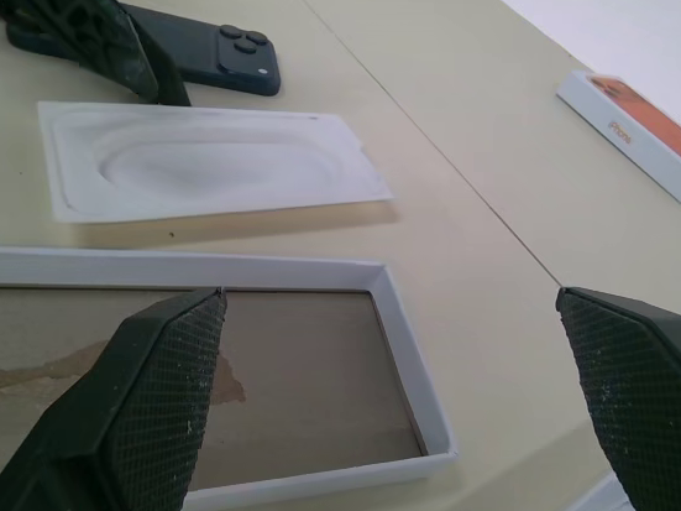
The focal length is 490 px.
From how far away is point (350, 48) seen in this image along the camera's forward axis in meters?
0.45

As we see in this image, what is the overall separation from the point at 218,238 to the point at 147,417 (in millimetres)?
180

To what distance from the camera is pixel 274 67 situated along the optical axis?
349mm

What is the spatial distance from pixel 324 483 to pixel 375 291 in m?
0.10

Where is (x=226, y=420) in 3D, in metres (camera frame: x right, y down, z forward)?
(-0.041, 0.060, 0.176)

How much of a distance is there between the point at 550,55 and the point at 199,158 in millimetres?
551

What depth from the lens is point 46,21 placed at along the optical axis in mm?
244

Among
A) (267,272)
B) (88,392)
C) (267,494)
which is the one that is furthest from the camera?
(267,272)

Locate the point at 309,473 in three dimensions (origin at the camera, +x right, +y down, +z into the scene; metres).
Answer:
(-0.011, 0.077, 0.170)

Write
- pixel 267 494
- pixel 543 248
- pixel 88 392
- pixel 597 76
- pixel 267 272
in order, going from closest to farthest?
pixel 88 392
pixel 267 494
pixel 267 272
pixel 543 248
pixel 597 76

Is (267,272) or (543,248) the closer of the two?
(267,272)

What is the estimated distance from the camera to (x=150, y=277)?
19.9 centimetres

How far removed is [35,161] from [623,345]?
25.4 cm

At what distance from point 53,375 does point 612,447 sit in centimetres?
16.8

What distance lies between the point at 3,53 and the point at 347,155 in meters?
0.20

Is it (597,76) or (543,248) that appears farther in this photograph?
(597,76)

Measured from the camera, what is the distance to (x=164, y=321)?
0.07m

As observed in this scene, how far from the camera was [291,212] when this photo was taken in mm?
270

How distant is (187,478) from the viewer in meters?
0.08

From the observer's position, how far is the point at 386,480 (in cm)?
17.8

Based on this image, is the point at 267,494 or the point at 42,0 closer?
the point at 267,494

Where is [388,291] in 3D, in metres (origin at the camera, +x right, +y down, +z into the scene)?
(0.023, 0.017, 0.229)

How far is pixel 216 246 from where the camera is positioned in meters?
0.23
